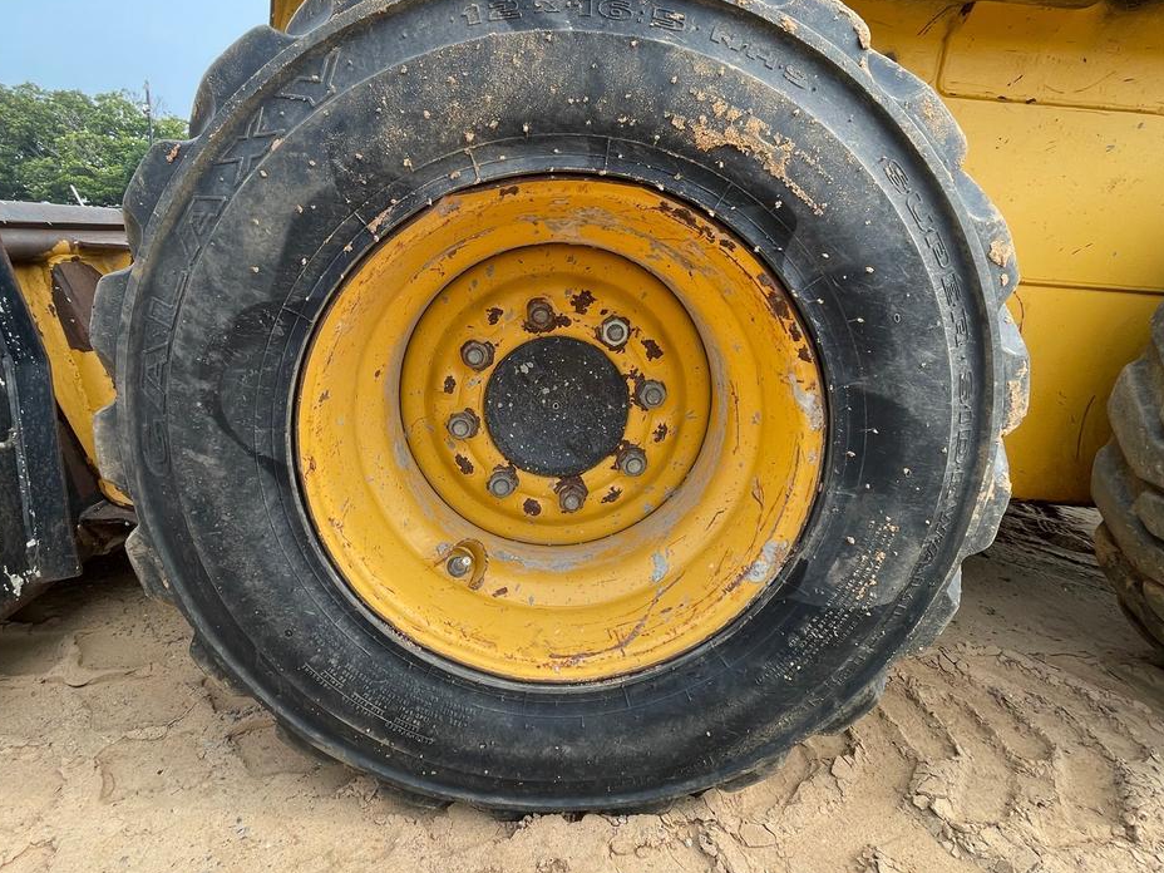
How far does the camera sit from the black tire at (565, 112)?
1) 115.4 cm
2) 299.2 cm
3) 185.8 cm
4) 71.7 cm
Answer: 4
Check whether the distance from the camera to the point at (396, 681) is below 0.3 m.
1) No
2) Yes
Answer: 1
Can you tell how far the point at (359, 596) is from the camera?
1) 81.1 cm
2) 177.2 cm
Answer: 1
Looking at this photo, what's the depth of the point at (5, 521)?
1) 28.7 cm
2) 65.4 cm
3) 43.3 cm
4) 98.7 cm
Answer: 4
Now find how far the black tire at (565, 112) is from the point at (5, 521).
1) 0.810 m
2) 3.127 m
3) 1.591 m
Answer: 1
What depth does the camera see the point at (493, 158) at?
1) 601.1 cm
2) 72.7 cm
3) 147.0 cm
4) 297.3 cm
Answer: 2
